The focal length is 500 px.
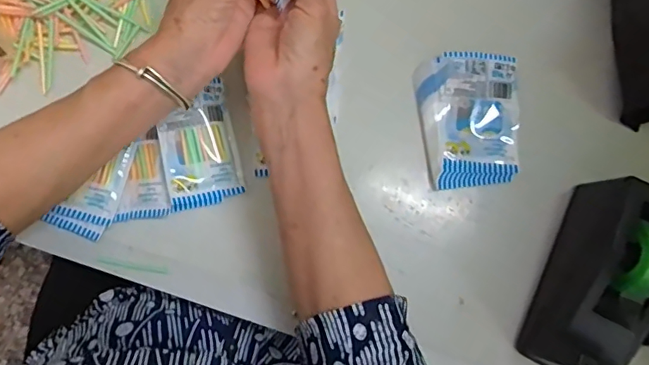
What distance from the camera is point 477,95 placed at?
1.476ft

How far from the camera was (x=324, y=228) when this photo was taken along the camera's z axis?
0.334 m

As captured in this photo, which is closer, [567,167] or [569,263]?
[569,263]

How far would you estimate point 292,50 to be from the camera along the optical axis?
32.9 centimetres

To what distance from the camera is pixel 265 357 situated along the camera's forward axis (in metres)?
0.446

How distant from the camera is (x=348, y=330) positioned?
0.330 meters

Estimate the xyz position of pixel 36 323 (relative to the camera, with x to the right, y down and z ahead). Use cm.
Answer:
(-30.9, 15.0, 51.7)

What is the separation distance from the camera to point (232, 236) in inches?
16.75

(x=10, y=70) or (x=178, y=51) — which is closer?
(x=178, y=51)

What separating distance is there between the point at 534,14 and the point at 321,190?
11.70 inches

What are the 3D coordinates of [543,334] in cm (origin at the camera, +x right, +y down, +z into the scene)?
(16.2, 11.3, 41.2)

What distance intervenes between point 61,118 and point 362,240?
0.216 meters

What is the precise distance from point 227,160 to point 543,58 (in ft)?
1.012

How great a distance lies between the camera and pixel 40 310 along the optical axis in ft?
1.714

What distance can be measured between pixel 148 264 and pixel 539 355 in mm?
310

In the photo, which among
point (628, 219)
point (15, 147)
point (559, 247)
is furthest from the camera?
point (559, 247)

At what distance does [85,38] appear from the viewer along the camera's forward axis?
0.422m

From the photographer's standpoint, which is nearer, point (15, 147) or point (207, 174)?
point (15, 147)

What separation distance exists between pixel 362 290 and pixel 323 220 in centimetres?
5.1

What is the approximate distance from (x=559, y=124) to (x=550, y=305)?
0.539 ft

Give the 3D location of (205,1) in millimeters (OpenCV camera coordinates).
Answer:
(-80, -122, 317)

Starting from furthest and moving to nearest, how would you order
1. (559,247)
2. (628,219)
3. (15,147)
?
(559,247), (628,219), (15,147)

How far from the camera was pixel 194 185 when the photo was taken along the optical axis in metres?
0.400
